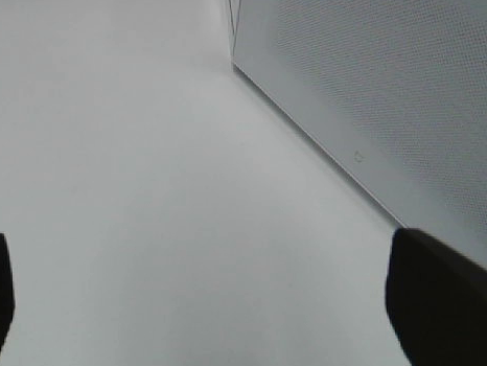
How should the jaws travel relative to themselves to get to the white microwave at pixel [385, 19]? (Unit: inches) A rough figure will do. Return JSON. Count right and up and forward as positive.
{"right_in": 5, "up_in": 1, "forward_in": 10}
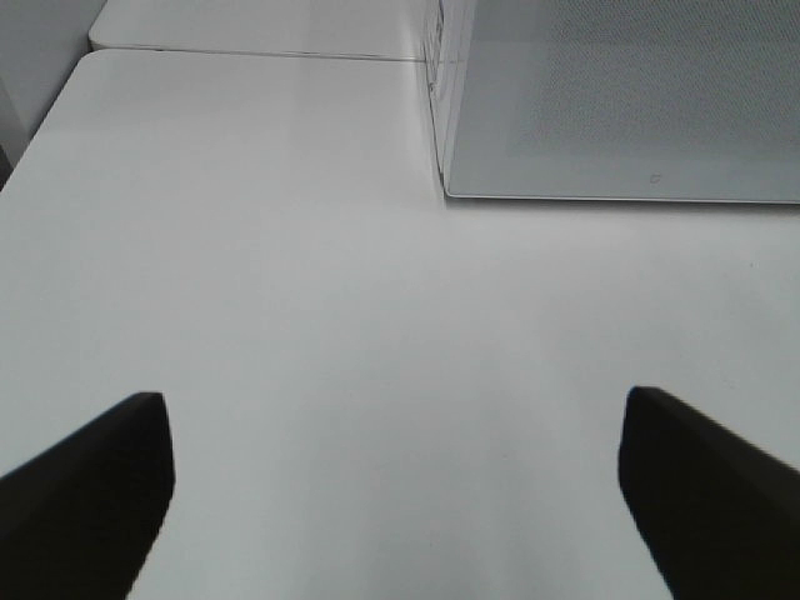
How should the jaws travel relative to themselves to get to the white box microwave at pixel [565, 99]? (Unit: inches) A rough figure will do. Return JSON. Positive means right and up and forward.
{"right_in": 5, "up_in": 1, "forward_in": 14}
